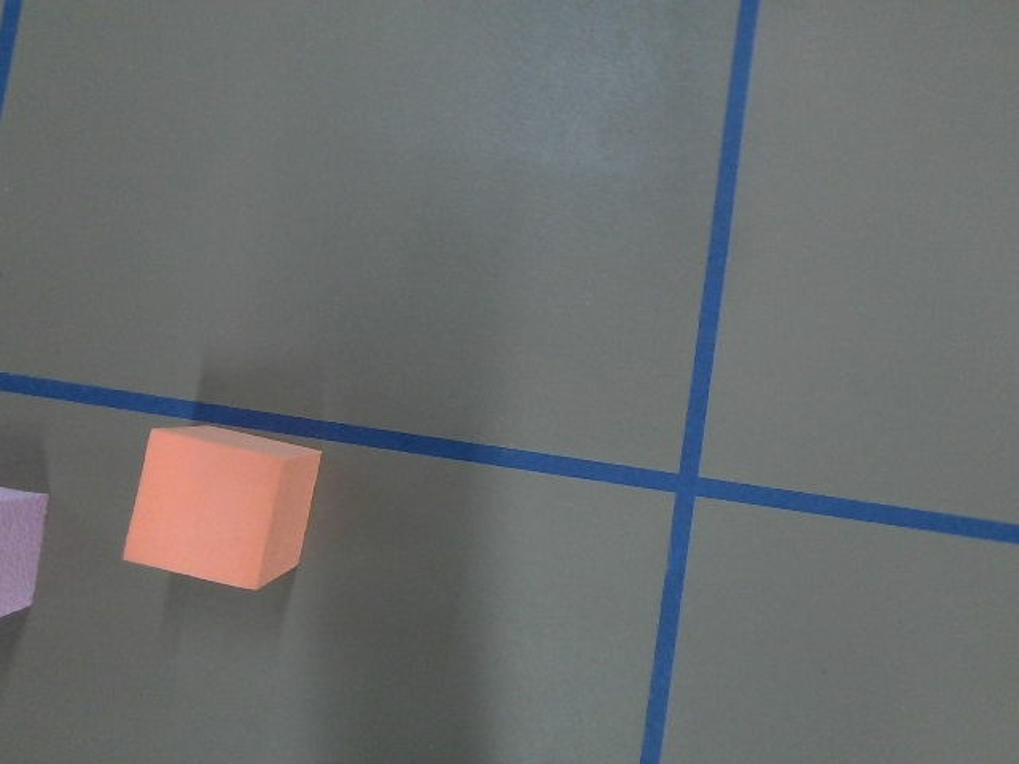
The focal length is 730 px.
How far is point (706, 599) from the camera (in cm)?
38.1
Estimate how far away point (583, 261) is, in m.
0.390
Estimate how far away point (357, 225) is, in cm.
39.4
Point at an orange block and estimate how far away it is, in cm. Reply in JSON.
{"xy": [225, 494], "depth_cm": 32.8}
